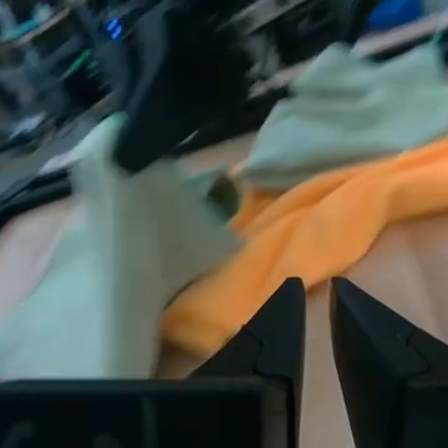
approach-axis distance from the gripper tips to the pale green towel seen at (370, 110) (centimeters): 32.1
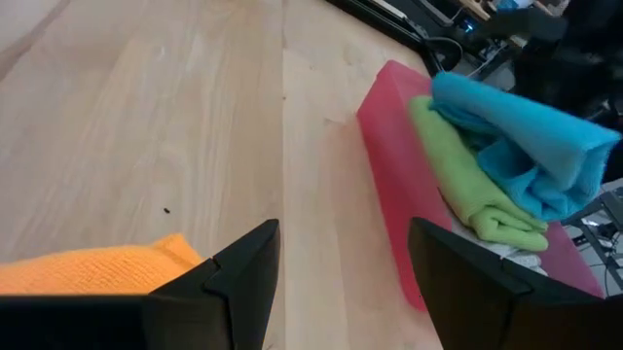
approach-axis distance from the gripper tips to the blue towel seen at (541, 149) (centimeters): 10.9
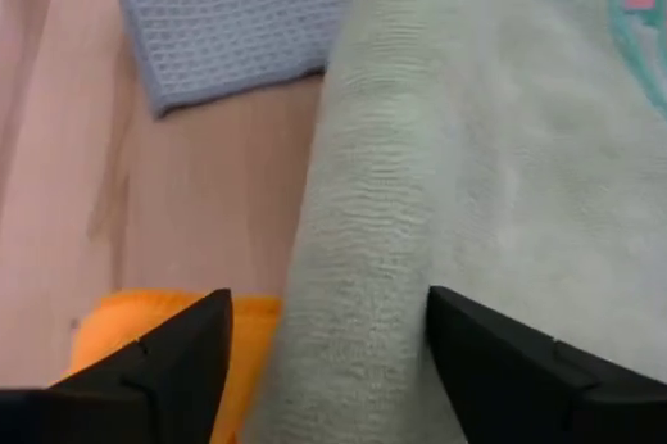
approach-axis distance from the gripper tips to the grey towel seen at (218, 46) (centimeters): 11.9
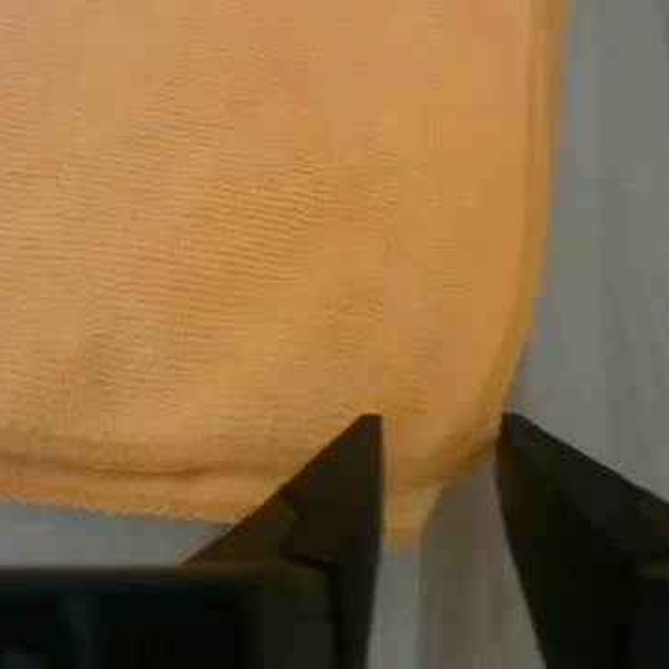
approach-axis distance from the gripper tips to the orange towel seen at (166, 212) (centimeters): 4.6
